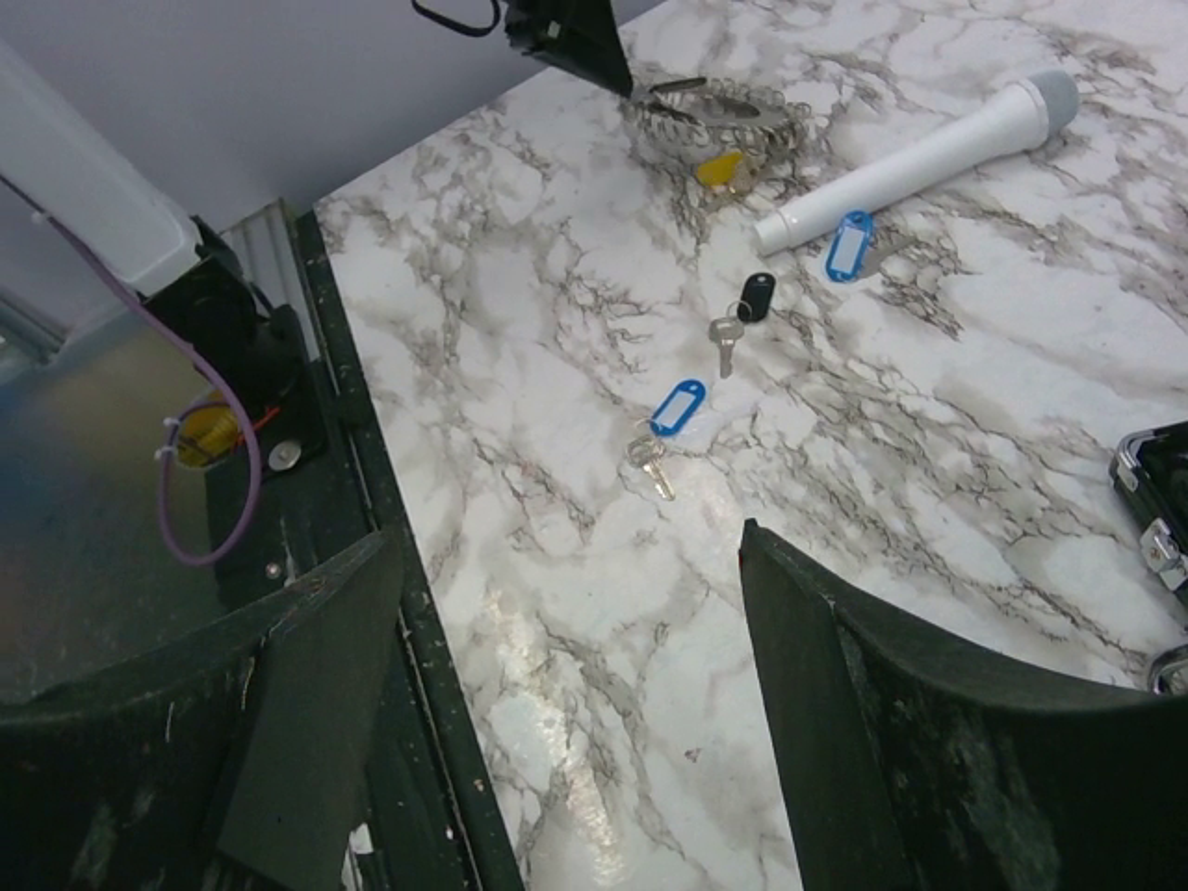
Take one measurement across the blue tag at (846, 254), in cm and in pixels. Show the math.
Real size ≈ 4.9 cm
Edge pixels: (836, 282), (862, 212)
Apparent size = sqrt((862 - 836)^2 + (282 - 212)^2) = 75 px
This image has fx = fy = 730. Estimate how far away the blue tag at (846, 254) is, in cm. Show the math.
Distance from the camera = focal length * real size / apparent size = 730 * 4.9 / 75 = 47.7 cm
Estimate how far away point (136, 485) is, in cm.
62.9
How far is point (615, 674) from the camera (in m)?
0.414
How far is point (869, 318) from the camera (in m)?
0.488
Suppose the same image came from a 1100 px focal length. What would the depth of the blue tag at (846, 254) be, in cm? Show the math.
Distance from the camera = focal length * real size / apparent size = 1100 * 4.9 / 75 = 71.9 cm
